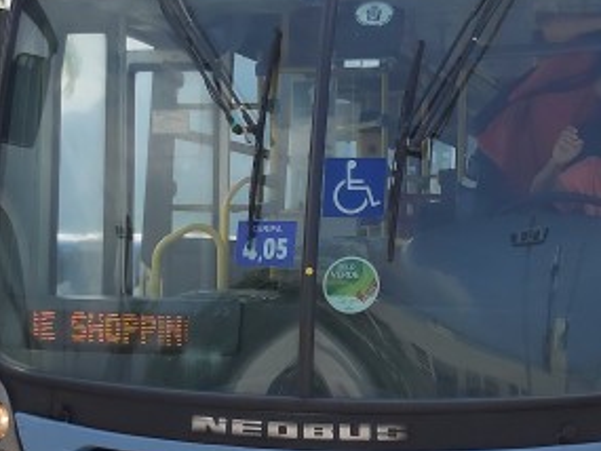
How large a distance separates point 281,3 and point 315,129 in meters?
0.49

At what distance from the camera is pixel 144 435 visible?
4.34 m

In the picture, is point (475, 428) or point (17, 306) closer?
point (475, 428)

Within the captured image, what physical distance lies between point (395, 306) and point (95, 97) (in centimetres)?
132

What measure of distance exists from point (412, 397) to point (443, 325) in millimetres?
232

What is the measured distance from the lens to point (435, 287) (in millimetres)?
4197

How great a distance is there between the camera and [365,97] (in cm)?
435

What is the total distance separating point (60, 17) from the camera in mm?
4914

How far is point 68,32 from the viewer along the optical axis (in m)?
4.89

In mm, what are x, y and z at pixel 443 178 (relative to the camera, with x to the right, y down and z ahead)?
(427, -141, 4270)

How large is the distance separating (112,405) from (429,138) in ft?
4.14

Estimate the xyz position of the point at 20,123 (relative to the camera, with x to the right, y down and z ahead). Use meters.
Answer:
(-0.94, -0.34, 4.86)

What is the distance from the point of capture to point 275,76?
447 cm

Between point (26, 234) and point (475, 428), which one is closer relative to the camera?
point (475, 428)

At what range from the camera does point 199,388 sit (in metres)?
4.32

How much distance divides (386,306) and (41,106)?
1.45 meters

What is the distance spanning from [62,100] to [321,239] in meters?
1.12

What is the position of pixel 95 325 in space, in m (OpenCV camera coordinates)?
(-0.65, 0.32, 4.57)

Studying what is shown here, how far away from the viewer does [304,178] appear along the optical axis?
4.35m

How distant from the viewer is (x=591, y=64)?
14.1 feet
